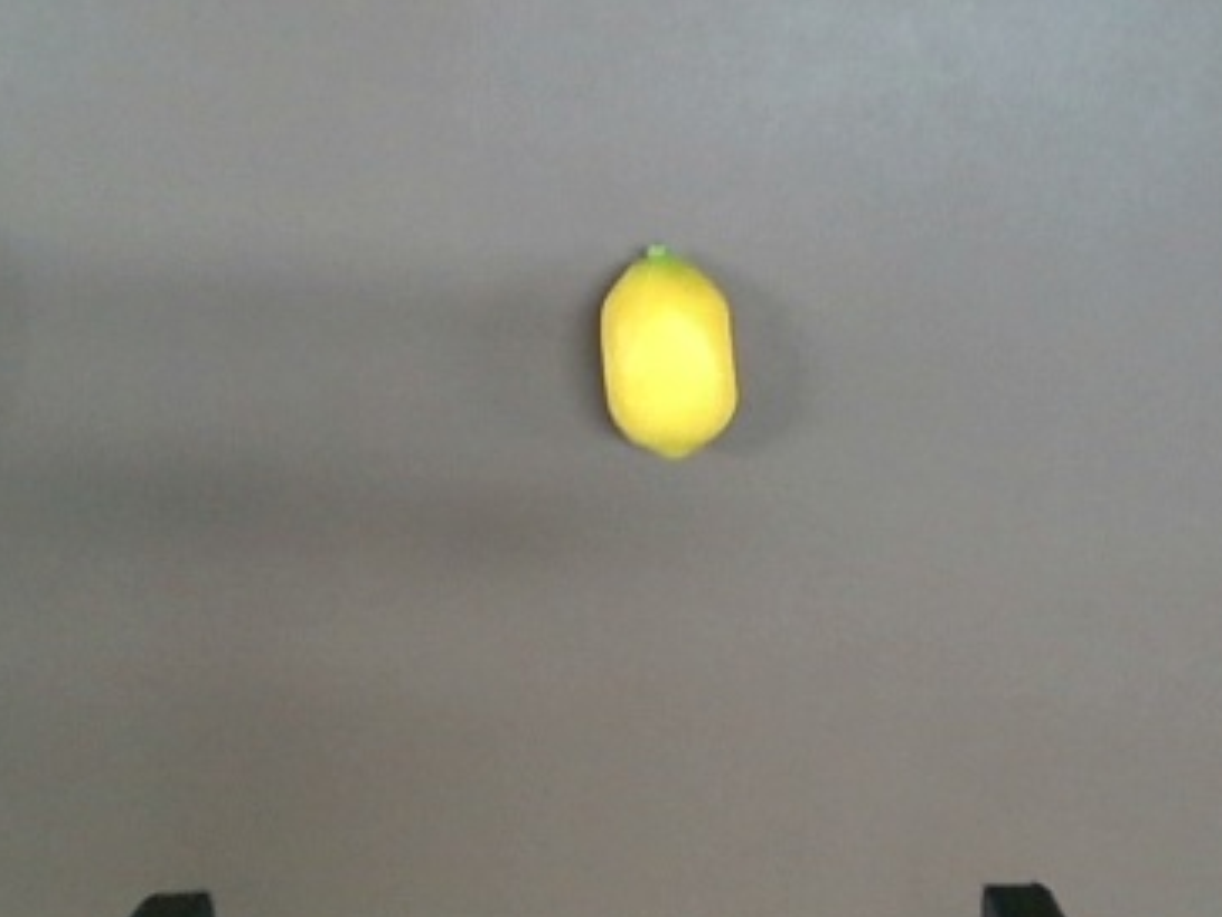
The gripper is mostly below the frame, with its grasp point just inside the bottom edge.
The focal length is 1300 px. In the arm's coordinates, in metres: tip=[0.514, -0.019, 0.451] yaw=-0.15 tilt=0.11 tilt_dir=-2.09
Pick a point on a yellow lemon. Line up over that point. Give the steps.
Yellow lemon: at (663, 317)
Where the gripper would land: (691, 372)
Offset right in the image ≈ -0.012 m
Offset up in the image ≈ 0.022 m
Image right, in the arm's axes = (cos(yaw), sin(yaw)) = (cos(-0.15), sin(-0.15)) = (0.989, -0.149)
Image up, in the arm's axes = (-sin(yaw), cos(yaw)) = (0.149, 0.989)
Move = offset right × image right + offset up × image up = -0.012 × (0.989, -0.149) + 0.022 × (0.149, 0.989) = (-0.009, 0.024) m
Goal = tip + move = (0.514, -0.019) + (-0.009, 0.024) = (0.505, 0.005) m
Distance to move = √((-0.009)² + 0.024²) = 0.026 m
Already lined up (within 0.02 m)? 0.026 ≥ 0.02, so no
